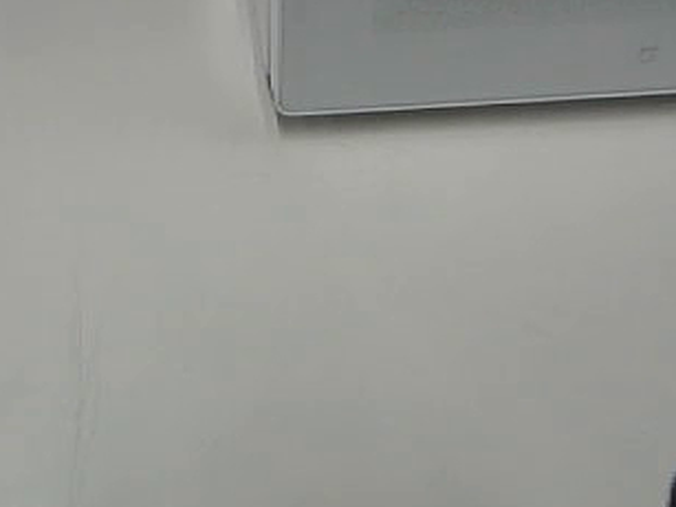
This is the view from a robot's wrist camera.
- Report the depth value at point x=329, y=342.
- about 18.2 inches
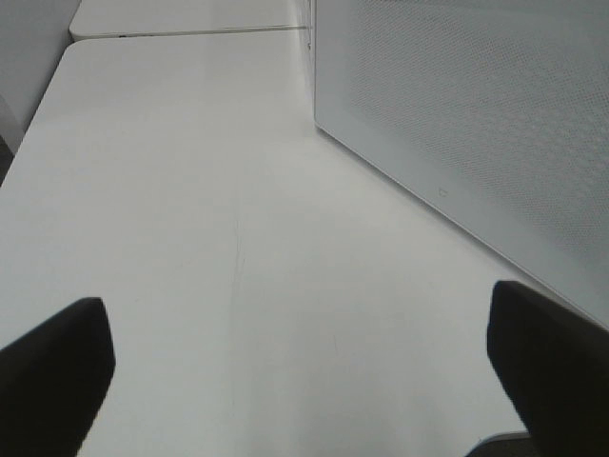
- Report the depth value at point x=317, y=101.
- about 20.3 inches
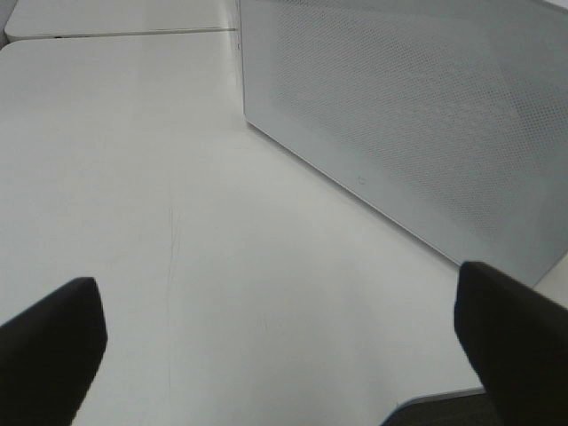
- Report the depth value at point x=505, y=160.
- about 12.6 inches
